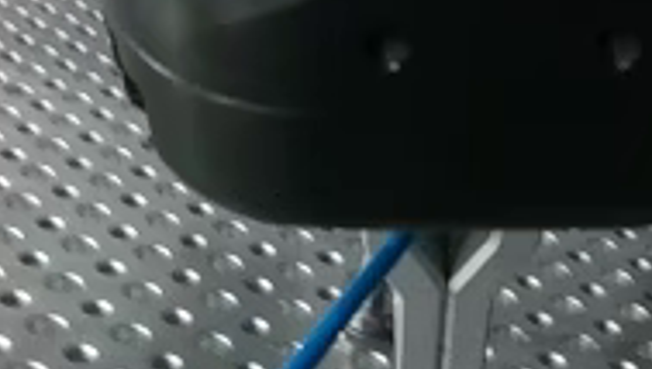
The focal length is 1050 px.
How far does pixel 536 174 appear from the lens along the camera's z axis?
0.09 m

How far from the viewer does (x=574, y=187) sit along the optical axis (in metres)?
0.09

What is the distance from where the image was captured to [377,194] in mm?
88

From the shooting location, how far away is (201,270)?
0.29 meters

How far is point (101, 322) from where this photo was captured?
0.26m

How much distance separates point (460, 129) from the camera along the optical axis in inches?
3.27

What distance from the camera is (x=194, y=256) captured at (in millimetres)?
296

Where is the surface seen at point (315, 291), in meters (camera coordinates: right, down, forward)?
(-0.003, 0.029, 0.289)

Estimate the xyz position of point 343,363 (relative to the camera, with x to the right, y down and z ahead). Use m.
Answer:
(0.004, 0.045, 0.259)

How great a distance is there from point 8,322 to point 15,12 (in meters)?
0.23

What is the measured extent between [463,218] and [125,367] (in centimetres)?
17.1

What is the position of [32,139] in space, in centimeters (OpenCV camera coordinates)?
(-9.5, -1.4, 34.7)

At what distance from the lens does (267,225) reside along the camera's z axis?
0.32 m

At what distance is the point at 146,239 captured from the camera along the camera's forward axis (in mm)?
300

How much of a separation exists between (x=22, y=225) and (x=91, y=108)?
88mm

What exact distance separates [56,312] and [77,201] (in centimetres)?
5.9

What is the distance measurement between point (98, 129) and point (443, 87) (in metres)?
0.29
